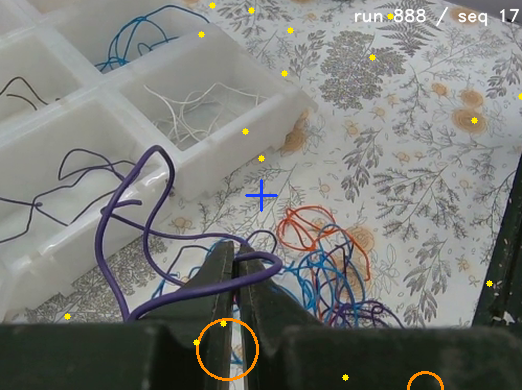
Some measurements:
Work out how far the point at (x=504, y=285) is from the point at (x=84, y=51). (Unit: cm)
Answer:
49.6
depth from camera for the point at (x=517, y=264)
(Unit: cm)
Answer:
39.6
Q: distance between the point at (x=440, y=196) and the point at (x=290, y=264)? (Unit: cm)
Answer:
17.8
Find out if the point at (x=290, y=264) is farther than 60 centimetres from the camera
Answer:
nope
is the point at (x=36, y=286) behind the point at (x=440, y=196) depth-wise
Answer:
nope
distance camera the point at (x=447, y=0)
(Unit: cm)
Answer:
67.5
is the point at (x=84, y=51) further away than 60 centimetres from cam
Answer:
nope
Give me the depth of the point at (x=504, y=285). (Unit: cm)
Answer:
38.2
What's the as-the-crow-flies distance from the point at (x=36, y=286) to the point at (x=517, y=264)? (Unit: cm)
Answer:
42.4
